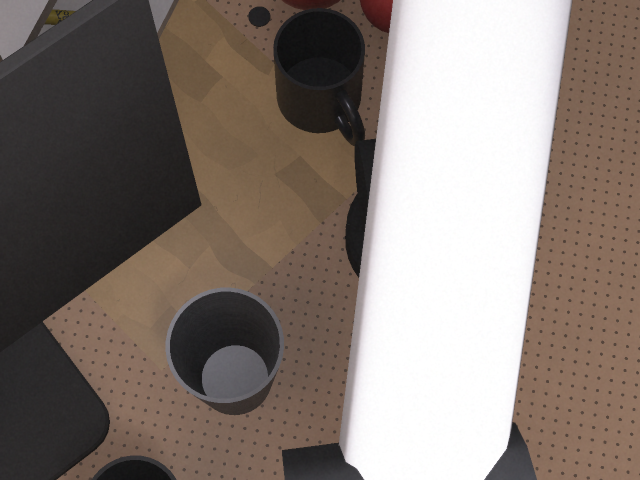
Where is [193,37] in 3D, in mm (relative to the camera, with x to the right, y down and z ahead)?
(-111, -177, 1028)

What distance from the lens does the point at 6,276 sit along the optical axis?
0.76m

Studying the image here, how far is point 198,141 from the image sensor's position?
996mm

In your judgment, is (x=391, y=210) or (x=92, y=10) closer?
(x=391, y=210)

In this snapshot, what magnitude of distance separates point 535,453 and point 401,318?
53.5 cm

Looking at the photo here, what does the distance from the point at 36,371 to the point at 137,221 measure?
0.575 ft

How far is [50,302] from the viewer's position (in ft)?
2.75

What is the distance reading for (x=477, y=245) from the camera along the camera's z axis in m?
0.41

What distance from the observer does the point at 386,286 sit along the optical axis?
0.42m

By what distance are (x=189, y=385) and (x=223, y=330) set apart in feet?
0.25

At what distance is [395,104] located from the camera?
0.41 metres

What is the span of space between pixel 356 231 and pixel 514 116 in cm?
53.4

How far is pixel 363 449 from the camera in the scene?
16.81 inches

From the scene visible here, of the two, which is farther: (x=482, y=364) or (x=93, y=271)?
(x=93, y=271)

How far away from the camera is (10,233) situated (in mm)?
710

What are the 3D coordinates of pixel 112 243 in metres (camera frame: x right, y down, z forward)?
(-0.146, 0.002, 0.830)

